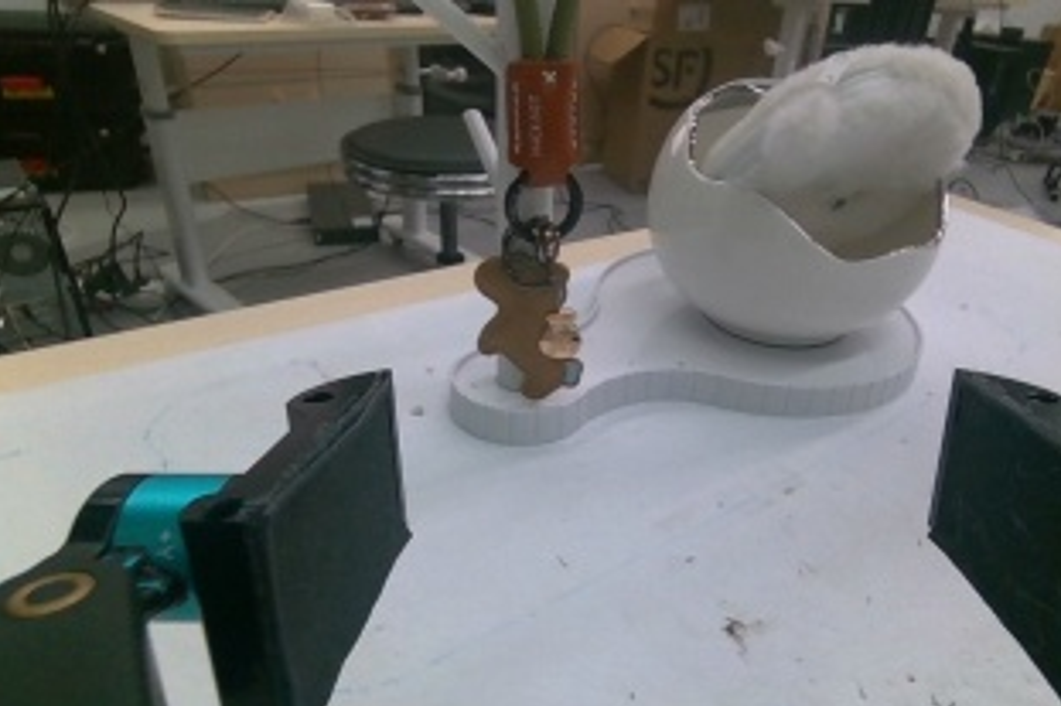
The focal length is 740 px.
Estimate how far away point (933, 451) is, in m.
0.312
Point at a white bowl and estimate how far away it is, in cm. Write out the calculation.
Position in the image: (793, 284)
Endpoints: (661, 156), (902, 298)
Span in pixels = √((902 - 661)² + (298 - 156)²) = 280 px
True span ≈ 12.3 cm
Depth = focal length · true span / span in pixels = 740 · 12.3 / 280 = 32.5 cm
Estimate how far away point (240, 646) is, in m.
0.069
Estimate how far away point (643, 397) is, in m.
0.325
